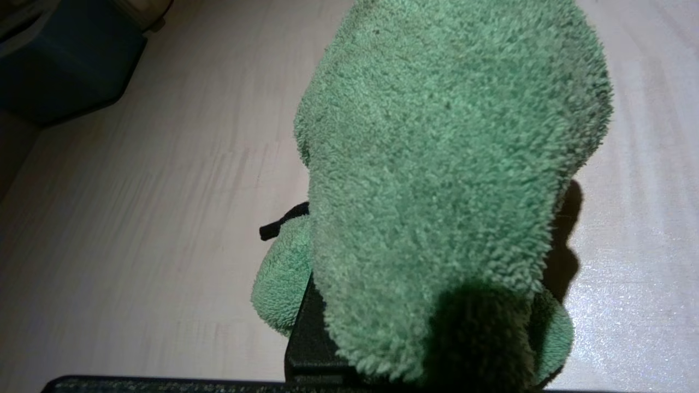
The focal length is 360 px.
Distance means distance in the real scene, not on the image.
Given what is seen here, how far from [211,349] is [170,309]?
0.050 meters

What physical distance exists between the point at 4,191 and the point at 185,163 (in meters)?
0.316

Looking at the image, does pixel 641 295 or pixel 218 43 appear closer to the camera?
pixel 641 295

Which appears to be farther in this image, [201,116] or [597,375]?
[201,116]

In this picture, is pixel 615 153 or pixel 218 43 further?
pixel 218 43

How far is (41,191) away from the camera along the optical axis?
1.295ft

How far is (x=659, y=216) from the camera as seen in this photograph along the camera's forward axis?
15.1 cm

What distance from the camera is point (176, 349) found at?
224mm

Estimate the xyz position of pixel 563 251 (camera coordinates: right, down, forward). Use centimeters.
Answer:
(9.7, 2.4, 16.1)

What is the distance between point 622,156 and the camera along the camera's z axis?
16.7 centimetres

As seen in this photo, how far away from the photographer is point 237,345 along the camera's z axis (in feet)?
0.679

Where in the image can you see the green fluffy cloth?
(437,164)

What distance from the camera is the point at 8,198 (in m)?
0.423

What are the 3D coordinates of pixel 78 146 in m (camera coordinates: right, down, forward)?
(-0.315, -0.062, 0.406)

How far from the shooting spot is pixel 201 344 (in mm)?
218

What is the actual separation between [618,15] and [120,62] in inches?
19.25

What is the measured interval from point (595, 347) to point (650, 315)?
0.024 m

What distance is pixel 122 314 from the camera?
257mm
